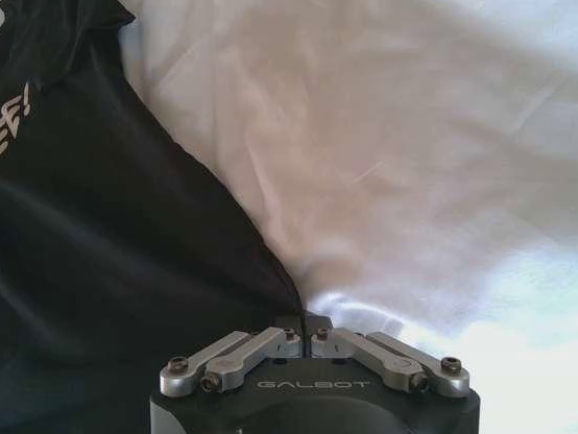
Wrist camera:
Please compute the straight-line distance between the spot at <406, 199> and the spot at <99, 44>. [mm] A rough figure will do.
about 360 millimeters
Please compute the straight-line distance between the spot at <243, 198> and the spot at <483, 170>. [mm] A rough figure will do.
about 145 millimeters
Please compute the straight-line distance between the spot at <130, 369> and the spot at <501, 230>. [mm] A rough figure will do.
about 252 millimeters
From the camera's point of view, which is nearer: the spot at <130, 369> or the spot at <501, 230>?
the spot at <501, 230>
